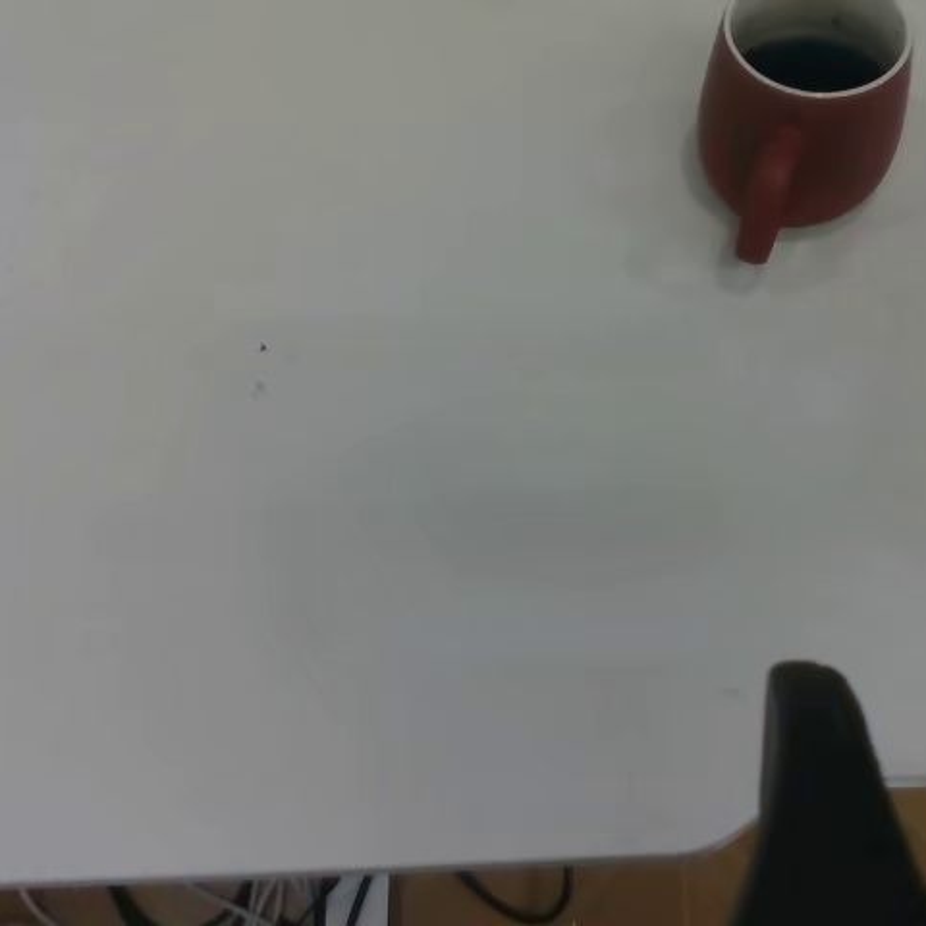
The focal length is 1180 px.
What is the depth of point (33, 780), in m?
0.47
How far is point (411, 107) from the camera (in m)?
0.61
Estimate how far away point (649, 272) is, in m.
0.57
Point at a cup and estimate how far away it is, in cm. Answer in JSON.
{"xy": [807, 126], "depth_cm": 50.9}
